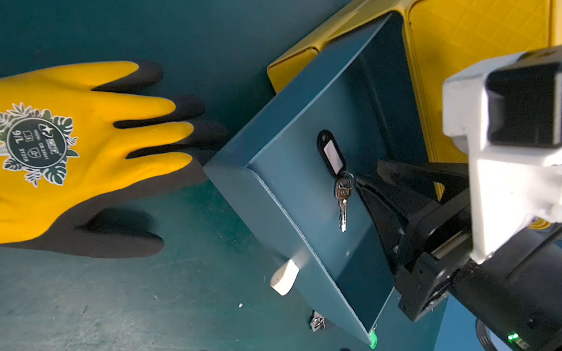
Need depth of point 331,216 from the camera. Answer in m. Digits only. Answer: 0.261
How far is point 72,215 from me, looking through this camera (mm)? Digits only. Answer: 170
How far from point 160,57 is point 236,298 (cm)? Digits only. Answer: 22.5
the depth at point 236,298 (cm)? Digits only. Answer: 28.5
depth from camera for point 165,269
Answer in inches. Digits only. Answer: 9.3
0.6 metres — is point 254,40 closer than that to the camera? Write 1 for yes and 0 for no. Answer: 1
